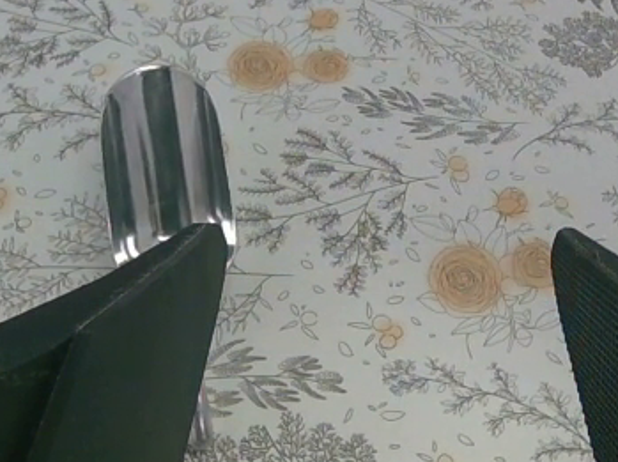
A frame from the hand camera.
The shiny metal scoop lies ahead of the gripper tips, along the gripper axis, by 5 inches.
The lateral offset of the shiny metal scoop from the gripper fingertips is 4 inches left.
